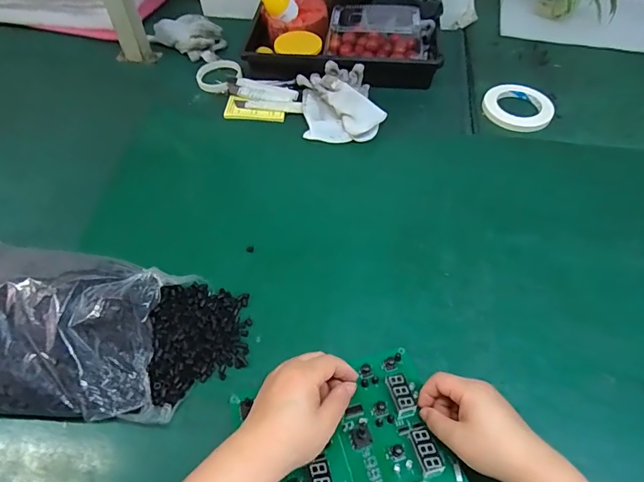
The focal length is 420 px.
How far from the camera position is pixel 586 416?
43.6 cm

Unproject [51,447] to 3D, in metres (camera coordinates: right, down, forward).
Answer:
(-0.280, 0.214, 0.434)

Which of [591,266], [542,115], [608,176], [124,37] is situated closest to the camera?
[591,266]

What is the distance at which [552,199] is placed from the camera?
630 mm

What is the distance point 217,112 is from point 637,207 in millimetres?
699

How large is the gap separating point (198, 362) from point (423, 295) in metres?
0.282

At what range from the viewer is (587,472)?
40.3 cm

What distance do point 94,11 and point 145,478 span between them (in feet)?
3.359

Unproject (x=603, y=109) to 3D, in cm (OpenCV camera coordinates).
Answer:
(51.6, -24.1, 76.7)

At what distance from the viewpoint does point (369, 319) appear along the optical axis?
0.512 m

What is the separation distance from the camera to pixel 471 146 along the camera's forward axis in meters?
0.707

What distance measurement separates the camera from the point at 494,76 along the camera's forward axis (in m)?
0.816

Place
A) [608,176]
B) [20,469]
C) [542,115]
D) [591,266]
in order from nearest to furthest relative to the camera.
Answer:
1. [20,469]
2. [591,266]
3. [608,176]
4. [542,115]

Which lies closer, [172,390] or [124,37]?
[172,390]

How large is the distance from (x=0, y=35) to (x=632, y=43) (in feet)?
4.593

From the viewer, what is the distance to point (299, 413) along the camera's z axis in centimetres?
33.1

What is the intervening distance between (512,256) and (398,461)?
311mm

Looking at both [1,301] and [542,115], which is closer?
[1,301]

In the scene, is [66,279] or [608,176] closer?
[66,279]

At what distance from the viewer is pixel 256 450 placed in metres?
0.318

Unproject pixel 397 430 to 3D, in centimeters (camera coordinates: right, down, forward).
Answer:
(7.5, 18.9, 41.7)

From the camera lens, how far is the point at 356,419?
0.423m

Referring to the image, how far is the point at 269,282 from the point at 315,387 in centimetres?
22.3
